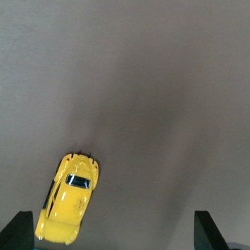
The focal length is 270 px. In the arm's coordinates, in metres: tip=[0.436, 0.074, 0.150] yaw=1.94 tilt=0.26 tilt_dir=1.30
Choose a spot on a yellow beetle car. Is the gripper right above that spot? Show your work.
Yellow beetle car: at (68, 199)
Going straight down, the gripper lands at: (94, 135)
Gap right in the image ≈ -0.034 m
Gap up in the image ≈ -0.057 m
Image right, in the arm's axes = (cos(yaw), sin(yaw)) = (cos(1.94), sin(1.94)) = (-0.361, 0.933)
Image up, in the arm's axes = (-sin(yaw), cos(yaw)) = (-0.933, -0.361)
Move = gap right × image right + gap up × image up = -0.034 × (-0.361, 0.933) + (-0.057) × (-0.933, -0.361) = (0.065, -0.011) m
Goal = tip + move = (0.436, 0.074) + (0.065, -0.011) = (0.501, 0.063) m
Distance to move = √(0.065² + (-0.011)²) = 0.066 m
Lined up (within 0.02 m)? 0.066 ≥ 0.02, so no
